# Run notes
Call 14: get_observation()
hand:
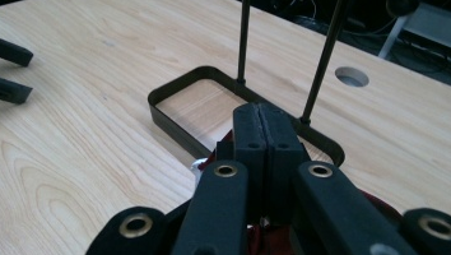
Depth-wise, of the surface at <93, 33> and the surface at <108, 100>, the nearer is the surface at <108, 100>.
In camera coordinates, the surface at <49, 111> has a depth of 0.32 meters.
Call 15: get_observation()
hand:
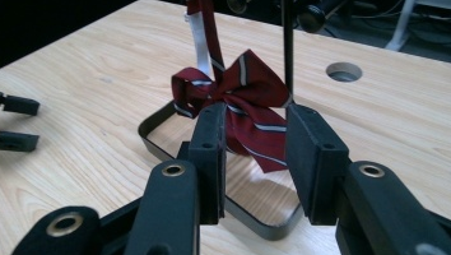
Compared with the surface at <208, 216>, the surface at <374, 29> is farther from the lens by 1.59 meters.
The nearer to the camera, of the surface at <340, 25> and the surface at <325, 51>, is the surface at <325, 51>.
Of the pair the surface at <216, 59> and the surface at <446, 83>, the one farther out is the surface at <446, 83>.
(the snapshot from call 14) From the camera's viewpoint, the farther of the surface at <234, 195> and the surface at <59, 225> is the surface at <59, 225>.
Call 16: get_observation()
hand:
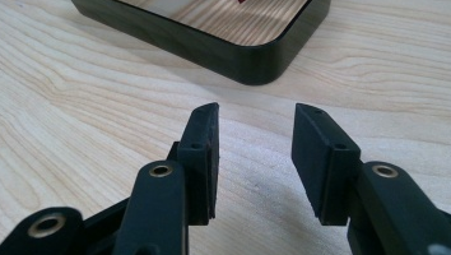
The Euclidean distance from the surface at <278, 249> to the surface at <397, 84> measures 0.11 meters.
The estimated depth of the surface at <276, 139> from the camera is 0.14 meters.
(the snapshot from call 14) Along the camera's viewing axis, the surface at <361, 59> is 0.43 meters out.
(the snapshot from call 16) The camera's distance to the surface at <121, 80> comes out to 0.18 meters.
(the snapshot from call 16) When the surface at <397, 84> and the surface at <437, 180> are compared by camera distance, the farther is the surface at <397, 84>.
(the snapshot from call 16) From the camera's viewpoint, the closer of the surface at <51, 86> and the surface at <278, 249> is the surface at <278, 249>.
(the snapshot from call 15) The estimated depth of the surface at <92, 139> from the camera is 0.36 meters.
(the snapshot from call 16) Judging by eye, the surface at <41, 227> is 0.06 meters from the camera.
